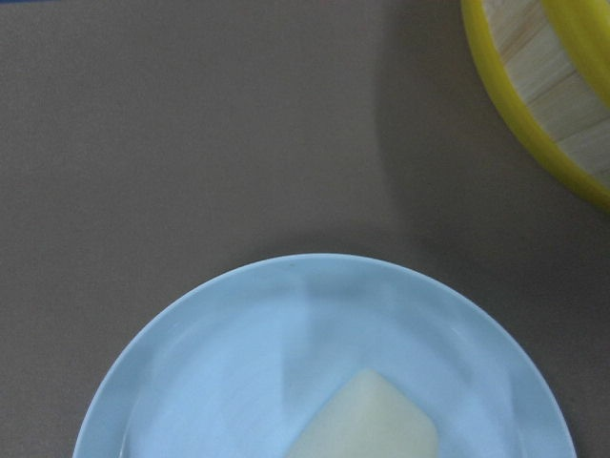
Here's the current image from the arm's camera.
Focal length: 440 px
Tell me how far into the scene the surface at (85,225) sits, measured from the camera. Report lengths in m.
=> 0.182 meters
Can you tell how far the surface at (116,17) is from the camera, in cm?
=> 18.7 centimeters
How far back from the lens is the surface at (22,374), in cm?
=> 17.8 centimeters
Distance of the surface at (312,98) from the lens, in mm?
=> 186 millimeters
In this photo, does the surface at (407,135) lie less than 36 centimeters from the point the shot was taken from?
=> yes
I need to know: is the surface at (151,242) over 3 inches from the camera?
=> yes
